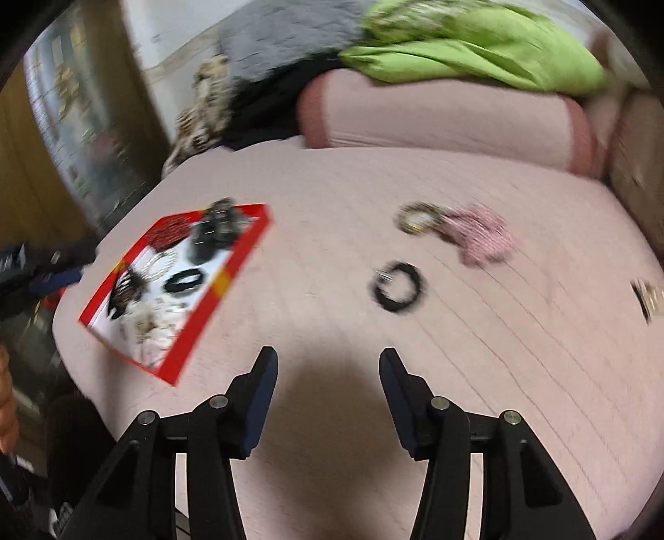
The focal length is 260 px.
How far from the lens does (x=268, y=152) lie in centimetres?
59.7

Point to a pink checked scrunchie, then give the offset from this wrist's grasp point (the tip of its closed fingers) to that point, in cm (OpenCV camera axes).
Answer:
(481, 236), offset (16.2, -9.0, 10.2)

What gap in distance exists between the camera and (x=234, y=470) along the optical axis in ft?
0.488

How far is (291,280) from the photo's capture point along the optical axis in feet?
0.900

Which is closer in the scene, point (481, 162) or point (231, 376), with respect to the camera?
point (231, 376)

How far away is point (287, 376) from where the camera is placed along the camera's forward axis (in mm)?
198

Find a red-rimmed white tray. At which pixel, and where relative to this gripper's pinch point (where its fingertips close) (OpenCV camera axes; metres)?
(240, 258), offset (-0.106, -0.071, 0.166)

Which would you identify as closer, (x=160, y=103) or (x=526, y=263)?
(x=526, y=263)

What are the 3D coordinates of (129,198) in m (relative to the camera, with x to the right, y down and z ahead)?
(-0.942, -0.419, 0.882)

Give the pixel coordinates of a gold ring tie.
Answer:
(417, 216)

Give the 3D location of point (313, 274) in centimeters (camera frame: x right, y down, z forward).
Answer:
(-1.5, -1.4, 27.4)

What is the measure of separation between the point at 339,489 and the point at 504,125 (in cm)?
67.2

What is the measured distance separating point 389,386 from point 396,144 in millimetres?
587

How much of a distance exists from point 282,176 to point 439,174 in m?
0.299

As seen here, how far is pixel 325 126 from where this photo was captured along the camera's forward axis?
1.814ft

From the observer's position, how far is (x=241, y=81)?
0.588 meters

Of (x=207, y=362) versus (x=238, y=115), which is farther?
(x=238, y=115)

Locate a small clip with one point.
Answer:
(647, 299)

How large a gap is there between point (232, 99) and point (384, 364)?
92.9cm

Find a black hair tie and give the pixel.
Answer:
(398, 286)

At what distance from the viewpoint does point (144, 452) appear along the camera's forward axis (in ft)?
0.157

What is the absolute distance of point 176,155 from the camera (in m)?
0.766
